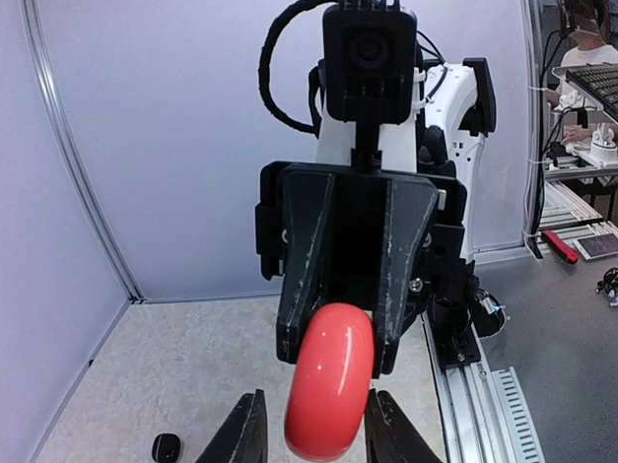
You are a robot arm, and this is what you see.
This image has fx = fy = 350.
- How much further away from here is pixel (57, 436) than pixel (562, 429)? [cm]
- Approximately 12.8 centimeters
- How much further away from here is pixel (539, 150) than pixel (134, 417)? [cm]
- Approximately 8.0 centimeters
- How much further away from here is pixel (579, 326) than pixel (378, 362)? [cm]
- Approximately 38.0 centimeters
